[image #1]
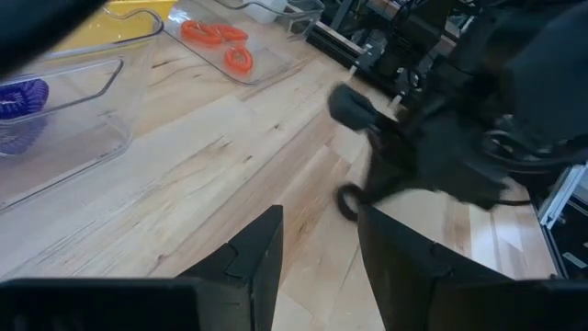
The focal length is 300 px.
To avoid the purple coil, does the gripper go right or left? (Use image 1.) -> right
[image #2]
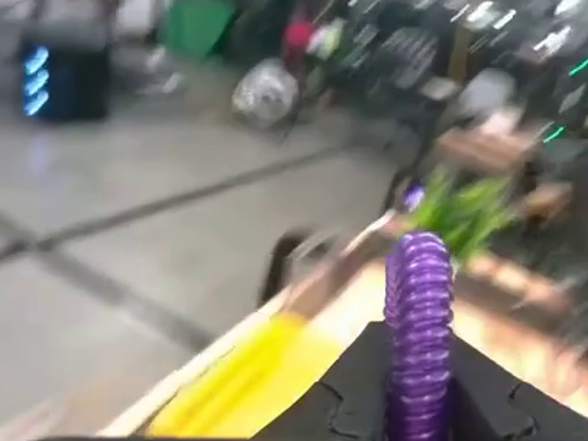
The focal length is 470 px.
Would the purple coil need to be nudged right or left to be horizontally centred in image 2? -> left
